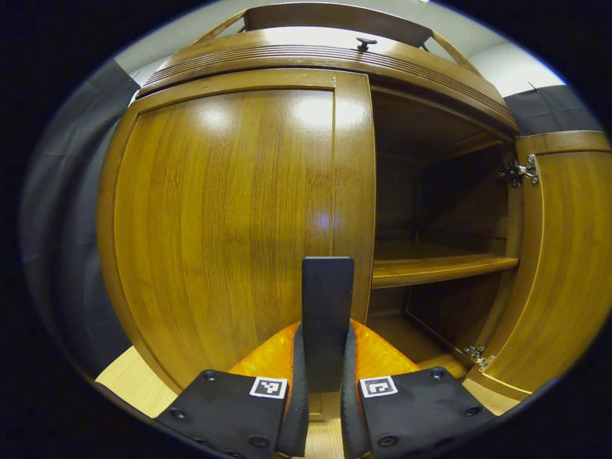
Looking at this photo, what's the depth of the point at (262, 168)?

5.7 in.

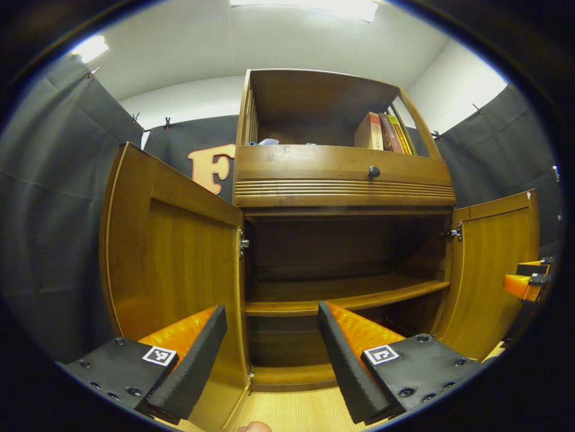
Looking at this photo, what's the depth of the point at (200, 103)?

43.1 in.

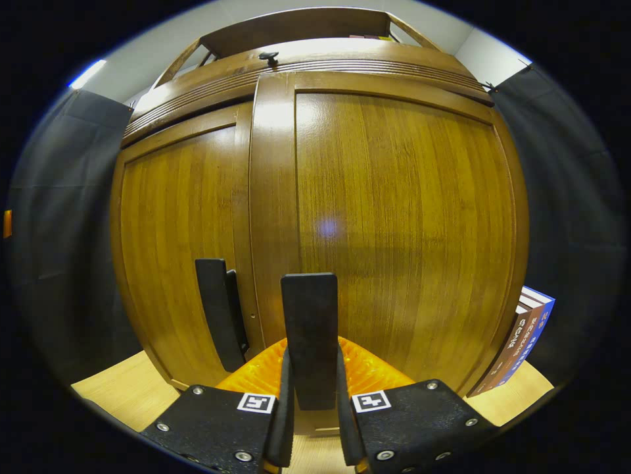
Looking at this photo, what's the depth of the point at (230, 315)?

7.0 in.

